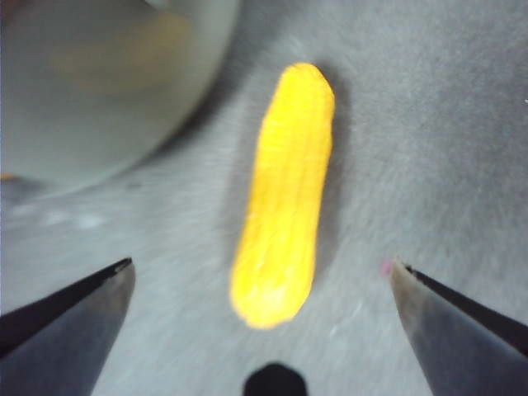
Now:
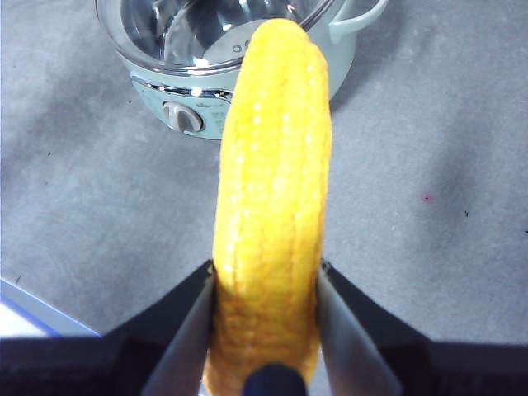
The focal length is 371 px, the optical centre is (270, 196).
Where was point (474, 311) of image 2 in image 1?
out of view
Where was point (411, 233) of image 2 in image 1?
[365, 338]
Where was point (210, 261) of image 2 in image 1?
moved
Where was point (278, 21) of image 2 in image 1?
moved
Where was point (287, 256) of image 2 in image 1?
moved
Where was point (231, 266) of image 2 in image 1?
moved
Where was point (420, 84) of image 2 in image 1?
[371, 41]
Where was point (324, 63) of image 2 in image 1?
moved
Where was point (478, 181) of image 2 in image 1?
[476, 233]
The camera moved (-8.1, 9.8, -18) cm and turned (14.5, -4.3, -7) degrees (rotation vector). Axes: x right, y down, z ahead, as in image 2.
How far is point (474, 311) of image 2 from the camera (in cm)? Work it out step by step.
In image 1: out of view, so can't triangulate
Estimated depth ≈ 32.1 cm
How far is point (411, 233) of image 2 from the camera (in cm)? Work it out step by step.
In image 1: (365, 338)
Lens distortion: small
With the camera's turn undone = (365, 338) rotated by (-14.5, 4.3, 7) degrees = (385, 480)
Parallax in y = 480 − 233 = 247 px
Pixels from centre = 480 − 196 = 284 px
Depth = (focal length × move down − pixels from centre × move ahead) ÷ parallax = (371 × 9.8 − 284 × (-18)) ÷ 247 = (3635.8 − (-5112)) ÷ 247 = 8747.8 ÷ 247 = 35.4 cm
